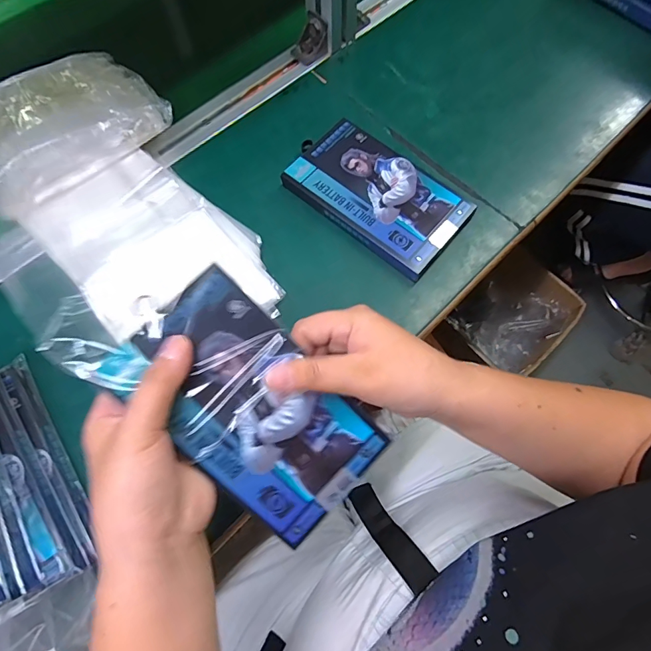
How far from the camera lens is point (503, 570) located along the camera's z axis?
19.9 centimetres

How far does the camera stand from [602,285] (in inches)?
40.56

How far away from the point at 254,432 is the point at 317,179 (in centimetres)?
25.1

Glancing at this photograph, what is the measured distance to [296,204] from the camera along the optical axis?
40.2 cm

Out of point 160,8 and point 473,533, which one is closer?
point 473,533

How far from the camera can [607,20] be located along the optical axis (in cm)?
50.9

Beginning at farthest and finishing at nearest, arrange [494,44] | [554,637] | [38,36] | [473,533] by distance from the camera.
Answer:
[38,36] > [494,44] > [473,533] > [554,637]

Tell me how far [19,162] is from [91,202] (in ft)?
0.186

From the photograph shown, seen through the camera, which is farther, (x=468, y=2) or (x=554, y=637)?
(x=468, y=2)

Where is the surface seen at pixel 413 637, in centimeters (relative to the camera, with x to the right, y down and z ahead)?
(4.3, 15.1, 19.3)

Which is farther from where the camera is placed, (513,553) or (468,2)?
(468,2)

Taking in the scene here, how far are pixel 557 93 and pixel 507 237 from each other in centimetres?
20.3

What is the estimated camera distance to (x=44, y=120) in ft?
1.251

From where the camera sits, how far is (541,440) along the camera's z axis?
10.94 inches

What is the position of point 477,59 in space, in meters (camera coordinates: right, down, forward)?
(0.174, -0.302, 0.468)

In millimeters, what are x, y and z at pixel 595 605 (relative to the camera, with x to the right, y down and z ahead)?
(120, 125, 174)

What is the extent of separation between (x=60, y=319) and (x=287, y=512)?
17.5 centimetres

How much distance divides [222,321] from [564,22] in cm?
58.2

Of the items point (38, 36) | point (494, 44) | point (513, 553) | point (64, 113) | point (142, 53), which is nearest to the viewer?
point (513, 553)

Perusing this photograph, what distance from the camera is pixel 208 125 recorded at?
0.455m

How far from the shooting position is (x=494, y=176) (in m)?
0.419

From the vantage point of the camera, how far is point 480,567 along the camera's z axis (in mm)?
204

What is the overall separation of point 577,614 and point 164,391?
0.737ft
